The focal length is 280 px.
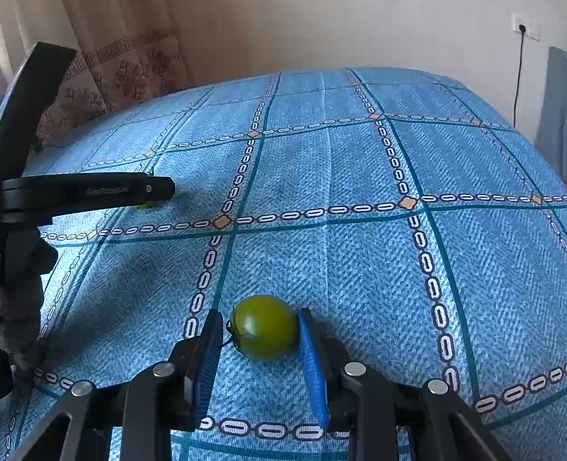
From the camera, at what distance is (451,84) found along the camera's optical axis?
327mm

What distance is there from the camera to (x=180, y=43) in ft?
3.00

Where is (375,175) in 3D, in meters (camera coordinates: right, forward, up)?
(0.070, 0.199, 0.042)

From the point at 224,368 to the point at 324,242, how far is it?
0.09 m

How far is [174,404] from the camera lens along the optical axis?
0.06 meters

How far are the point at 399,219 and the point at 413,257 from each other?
0.100 feet

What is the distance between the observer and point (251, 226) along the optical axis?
181 mm

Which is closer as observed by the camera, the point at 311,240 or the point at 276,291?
the point at 276,291

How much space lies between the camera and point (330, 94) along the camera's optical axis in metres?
0.33

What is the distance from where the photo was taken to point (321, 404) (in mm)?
65

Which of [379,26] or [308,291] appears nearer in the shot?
[308,291]

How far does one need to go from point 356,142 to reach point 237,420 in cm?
22.3

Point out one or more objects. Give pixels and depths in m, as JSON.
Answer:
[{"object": "patterned curtain", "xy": [117, 74], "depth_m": 0.630}]

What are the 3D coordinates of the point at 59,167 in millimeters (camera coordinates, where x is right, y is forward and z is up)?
(-354, 332, 108)

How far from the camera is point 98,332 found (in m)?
0.14

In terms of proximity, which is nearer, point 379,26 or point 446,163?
point 446,163

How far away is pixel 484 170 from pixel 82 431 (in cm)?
27.5

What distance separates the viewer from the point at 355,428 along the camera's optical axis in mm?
53
